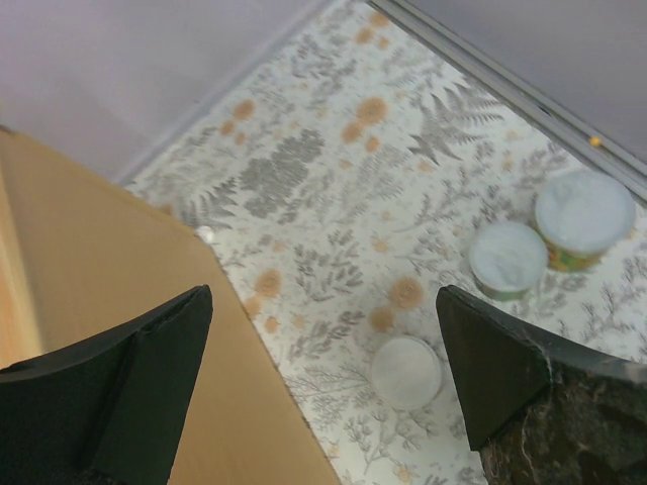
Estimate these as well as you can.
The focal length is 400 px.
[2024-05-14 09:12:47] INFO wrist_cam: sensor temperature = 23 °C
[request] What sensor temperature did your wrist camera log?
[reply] 23 °C
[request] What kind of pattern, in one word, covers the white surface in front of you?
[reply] Floral
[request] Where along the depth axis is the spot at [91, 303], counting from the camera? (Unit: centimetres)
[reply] 27.4
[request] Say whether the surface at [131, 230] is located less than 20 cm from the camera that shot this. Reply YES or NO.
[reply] NO.
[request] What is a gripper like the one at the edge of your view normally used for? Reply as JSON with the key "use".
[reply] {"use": "grasping and holding objects"}
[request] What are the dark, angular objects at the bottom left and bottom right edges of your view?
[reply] They are the fingers of my gripper.
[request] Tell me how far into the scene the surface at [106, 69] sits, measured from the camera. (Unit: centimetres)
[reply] 58.1
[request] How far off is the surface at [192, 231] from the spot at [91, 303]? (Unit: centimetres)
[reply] 28.6
